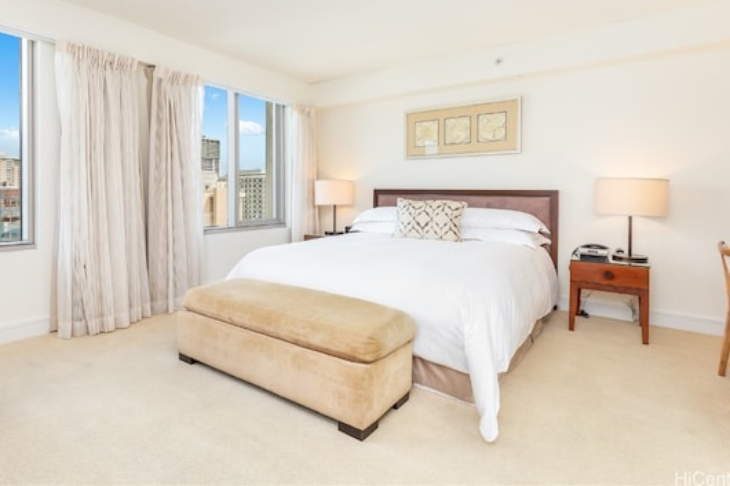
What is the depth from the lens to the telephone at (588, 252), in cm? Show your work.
Edge pixels: (572, 251), (610, 254)
Actual size across the view ≈ 31.0 cm
Apparent size = sqrt((610 - 572)^2 + (254 - 251)^2) = 38 px
Focal length ≈ 410 px
Depth = focal length * actual size / apparent size = 410 * 31.0 / 38 = 334.5 cm
